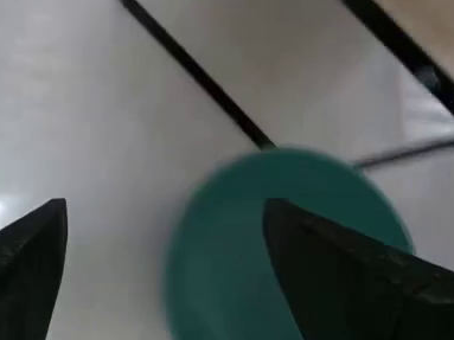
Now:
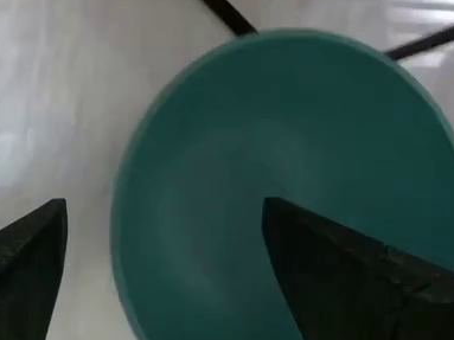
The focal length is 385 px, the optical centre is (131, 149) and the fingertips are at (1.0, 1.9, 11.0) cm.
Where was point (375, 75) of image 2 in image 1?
[351, 188]
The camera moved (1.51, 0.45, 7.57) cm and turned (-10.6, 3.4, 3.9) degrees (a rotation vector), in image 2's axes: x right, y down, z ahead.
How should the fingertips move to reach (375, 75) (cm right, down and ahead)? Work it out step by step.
Match in image 1: (351, 188)
Lens distortion: small
Without the rotation = (351, 188) rotated by (10.6, -3.4, -3.9) degrees = (322, 103)
Disparity in x = 322 - 375 = -53 px
Pixels from centre = 322 - 131 = 191 px
Depth = (focal length * move right - pixels from centre * move ahead) / disparity = (385 * 1.51 - 191 * 7.57) / (-53) = (581.35 - 1445.87) / (-53) = -864.52 / (-53) = 16.3 cm
Right of the camera = (x - centre x) * depth / focal length = (375 - 131) * 16.3 / 385 = 10.3 cm
Down from the camera = (y - centre y) * depth / focal length = (75 - 149) * 16.3 / 385 = -3.1 cm
From the fingertips = (right, down, depth) - fingertips = (10.3, -3.1, 16.3) - (1.0, 1.9, 11.0) = (9.3, -5.0, 5.3) cm
If I closed now, would that point be between the fingertips? no
